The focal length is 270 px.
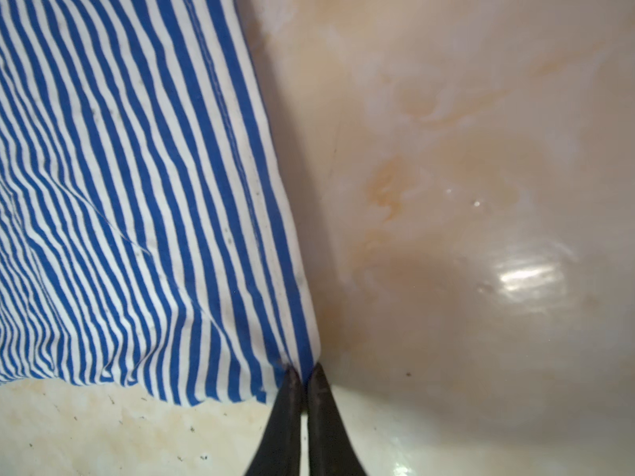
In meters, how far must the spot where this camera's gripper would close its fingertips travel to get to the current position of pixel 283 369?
0.007

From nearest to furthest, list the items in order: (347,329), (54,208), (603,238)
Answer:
(603,238) < (347,329) < (54,208)

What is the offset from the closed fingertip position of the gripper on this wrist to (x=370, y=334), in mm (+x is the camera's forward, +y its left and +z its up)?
(-8, -23, 18)

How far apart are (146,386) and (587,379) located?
158 millimetres

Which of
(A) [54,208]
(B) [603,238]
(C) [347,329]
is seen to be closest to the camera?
(B) [603,238]

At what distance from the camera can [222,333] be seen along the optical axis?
0.341ft

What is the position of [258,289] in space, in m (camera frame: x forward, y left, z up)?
(0.094, 0.021, -0.017)

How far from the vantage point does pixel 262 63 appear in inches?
3.02

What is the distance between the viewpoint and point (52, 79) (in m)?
0.100

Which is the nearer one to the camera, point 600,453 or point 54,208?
point 600,453

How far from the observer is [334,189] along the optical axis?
0.080 meters

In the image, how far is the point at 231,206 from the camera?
89 mm

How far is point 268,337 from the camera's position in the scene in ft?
0.319

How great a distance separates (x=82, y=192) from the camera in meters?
0.110

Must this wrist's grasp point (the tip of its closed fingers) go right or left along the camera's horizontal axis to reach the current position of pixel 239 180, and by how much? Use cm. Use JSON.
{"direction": "left", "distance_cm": 1.9}

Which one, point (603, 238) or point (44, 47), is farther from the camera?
point (44, 47)

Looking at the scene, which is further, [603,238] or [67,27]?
[67,27]

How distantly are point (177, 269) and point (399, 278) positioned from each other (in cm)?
8.3

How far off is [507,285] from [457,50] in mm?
56

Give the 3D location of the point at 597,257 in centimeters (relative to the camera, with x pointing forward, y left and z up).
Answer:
(6.6, -6.5, -0.4)

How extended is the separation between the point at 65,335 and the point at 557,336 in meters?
0.213

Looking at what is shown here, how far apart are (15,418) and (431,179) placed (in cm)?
32.6

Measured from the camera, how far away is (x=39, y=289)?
140 millimetres

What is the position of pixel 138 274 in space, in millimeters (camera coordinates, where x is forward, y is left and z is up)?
(111, 77, -14)

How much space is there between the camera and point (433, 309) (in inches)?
3.16

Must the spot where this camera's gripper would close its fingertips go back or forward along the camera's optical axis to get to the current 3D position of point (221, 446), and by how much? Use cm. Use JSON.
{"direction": "forward", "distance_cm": 3.1}

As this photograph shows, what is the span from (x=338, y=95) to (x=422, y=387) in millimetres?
86
